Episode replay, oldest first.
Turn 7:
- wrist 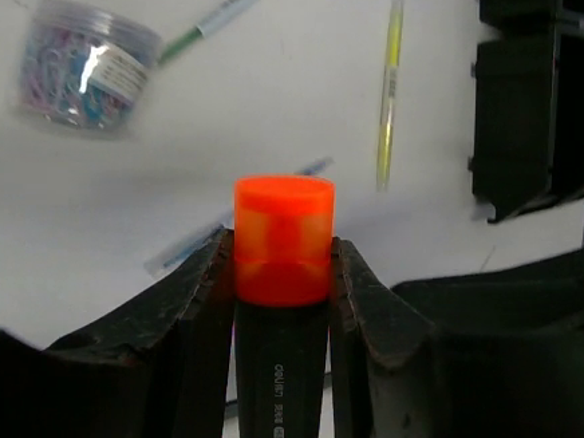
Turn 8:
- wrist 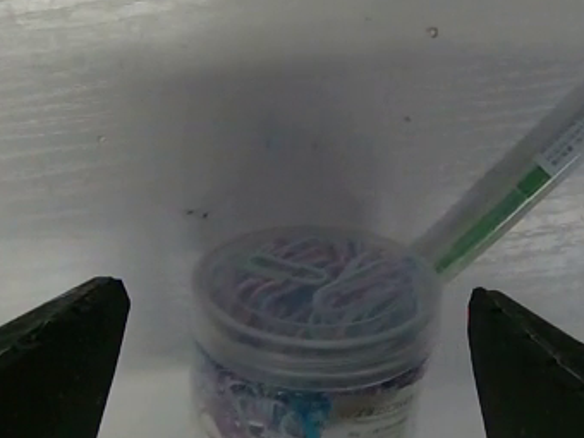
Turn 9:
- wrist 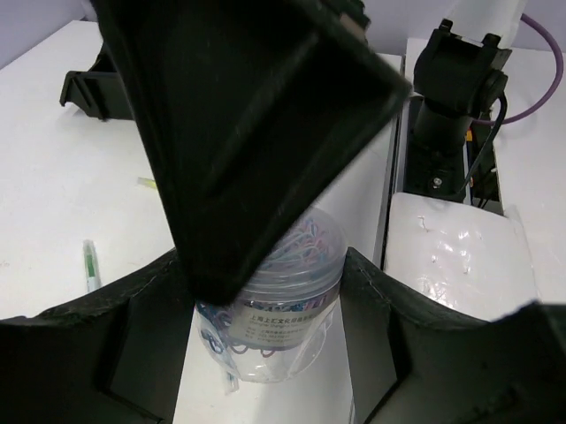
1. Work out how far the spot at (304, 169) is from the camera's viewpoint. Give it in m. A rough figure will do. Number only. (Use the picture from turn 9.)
0.08
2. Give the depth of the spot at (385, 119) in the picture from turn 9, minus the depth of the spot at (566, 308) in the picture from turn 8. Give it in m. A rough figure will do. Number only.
-0.13
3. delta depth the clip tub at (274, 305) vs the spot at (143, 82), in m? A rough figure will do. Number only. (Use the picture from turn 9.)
0.04
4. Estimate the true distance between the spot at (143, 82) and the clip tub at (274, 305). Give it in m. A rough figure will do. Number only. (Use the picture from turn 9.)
0.08
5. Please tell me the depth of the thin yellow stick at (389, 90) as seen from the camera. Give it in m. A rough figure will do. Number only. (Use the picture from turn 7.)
0.42
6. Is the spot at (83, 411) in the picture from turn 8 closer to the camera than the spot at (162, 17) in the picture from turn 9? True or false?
False
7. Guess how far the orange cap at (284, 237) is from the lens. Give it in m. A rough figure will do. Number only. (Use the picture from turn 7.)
0.14
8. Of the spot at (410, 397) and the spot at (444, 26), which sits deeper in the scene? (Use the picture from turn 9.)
spot at (444, 26)
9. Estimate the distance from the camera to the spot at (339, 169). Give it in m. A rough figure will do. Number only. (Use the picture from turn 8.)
0.18
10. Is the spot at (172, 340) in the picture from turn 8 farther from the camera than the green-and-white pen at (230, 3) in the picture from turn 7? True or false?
False
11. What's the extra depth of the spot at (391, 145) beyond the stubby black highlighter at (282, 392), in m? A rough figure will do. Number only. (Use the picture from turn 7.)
0.27
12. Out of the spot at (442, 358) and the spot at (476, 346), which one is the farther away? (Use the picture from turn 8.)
spot at (442, 358)
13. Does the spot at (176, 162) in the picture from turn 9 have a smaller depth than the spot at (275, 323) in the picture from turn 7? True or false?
True
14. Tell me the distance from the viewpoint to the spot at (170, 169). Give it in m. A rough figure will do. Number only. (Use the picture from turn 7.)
0.31
